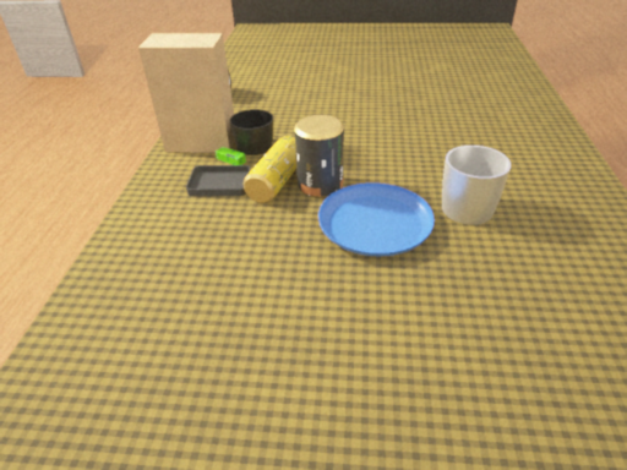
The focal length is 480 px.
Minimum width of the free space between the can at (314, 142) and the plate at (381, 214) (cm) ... 1 cm
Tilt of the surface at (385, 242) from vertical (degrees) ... 90°
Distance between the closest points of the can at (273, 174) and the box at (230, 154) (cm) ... 5 cm
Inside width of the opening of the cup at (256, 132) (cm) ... 7 cm
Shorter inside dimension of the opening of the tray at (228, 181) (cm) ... 7 cm
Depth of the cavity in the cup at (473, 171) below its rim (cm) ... 8 cm
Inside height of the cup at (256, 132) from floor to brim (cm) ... 5 cm
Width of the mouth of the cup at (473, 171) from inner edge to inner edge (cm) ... 8 cm
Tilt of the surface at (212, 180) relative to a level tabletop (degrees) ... 0°
